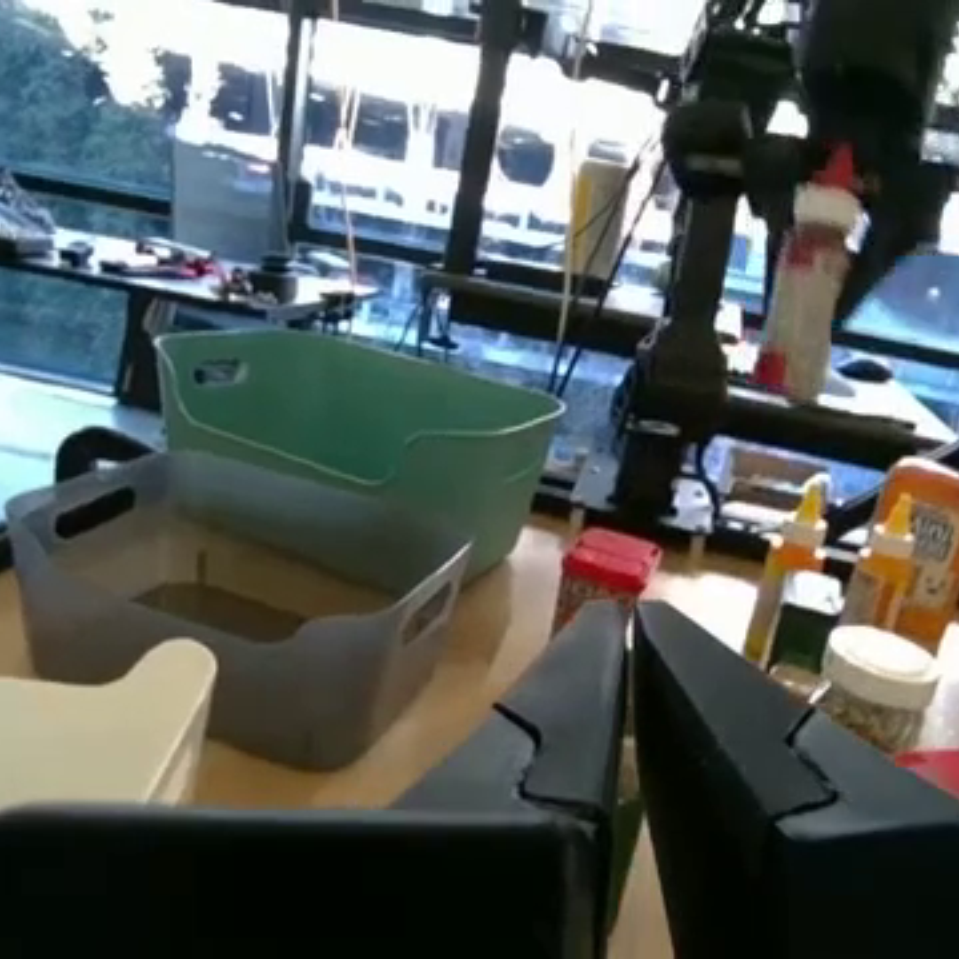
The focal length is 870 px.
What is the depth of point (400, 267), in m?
3.36
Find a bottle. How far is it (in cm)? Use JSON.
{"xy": [880, 584], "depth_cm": 57.4}
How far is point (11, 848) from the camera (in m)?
0.04
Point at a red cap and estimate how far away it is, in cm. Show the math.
Position in the image: (614, 558)
Edges: (570, 546), (651, 573)
Apparent size = √((651 - 570)² + (573 - 546)²) = 85 px
True size ≈ 4.6 cm
Distance = focal length × true size / apparent size = 870 × 4.6 / 85 = 47.1 cm
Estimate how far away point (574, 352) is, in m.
1.24
